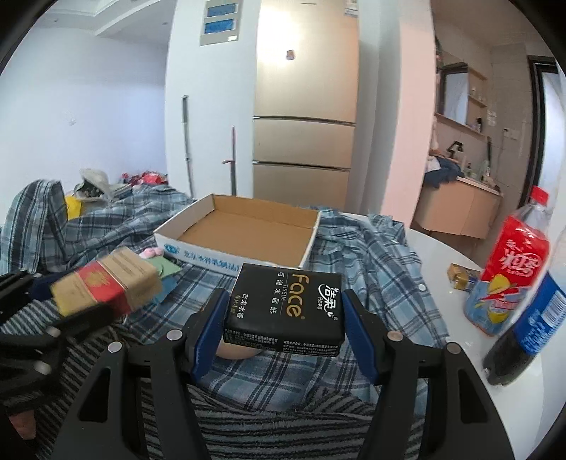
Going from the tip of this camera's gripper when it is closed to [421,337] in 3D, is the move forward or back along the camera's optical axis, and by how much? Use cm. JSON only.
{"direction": "forward", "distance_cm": 5.4}

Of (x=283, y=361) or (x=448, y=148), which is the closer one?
(x=283, y=361)

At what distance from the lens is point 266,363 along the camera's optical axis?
0.187m

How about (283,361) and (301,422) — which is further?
(283,361)

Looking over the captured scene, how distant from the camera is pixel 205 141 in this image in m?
1.574

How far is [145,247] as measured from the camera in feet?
1.095

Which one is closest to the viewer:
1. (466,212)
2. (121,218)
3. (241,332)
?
(241,332)

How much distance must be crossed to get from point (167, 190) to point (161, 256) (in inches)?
11.42

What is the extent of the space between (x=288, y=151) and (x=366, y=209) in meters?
0.792

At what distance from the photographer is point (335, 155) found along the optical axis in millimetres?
1052

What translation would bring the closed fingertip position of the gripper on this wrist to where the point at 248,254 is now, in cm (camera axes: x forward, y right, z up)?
(21.6, -5.4, 0.7)

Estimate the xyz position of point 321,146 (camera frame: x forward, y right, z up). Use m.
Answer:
(1.039, 0.200, 0.460)

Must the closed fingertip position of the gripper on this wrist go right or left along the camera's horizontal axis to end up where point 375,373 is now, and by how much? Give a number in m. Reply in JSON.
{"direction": "right", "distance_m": 0.032}

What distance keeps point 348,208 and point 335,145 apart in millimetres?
785

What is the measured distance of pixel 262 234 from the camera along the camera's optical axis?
40.1 cm

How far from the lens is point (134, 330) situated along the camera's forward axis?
190 millimetres

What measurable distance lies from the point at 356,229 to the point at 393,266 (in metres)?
0.114

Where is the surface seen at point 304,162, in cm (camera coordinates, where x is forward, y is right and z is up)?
(109.3, 11.9, 38.9)

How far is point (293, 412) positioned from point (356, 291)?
19.1 cm

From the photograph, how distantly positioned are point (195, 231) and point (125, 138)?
10.185 ft

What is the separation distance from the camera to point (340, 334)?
0.319ft

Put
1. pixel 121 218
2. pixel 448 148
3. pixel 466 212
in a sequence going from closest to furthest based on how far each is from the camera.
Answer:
1. pixel 121 218
2. pixel 466 212
3. pixel 448 148

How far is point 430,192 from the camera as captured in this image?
1.140 m

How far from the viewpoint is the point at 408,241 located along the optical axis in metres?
0.420

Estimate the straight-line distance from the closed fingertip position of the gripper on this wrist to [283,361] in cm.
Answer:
10.6

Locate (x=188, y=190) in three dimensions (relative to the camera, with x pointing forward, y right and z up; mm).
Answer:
(1803, -839, 409)

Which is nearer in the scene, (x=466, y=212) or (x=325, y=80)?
(x=325, y=80)
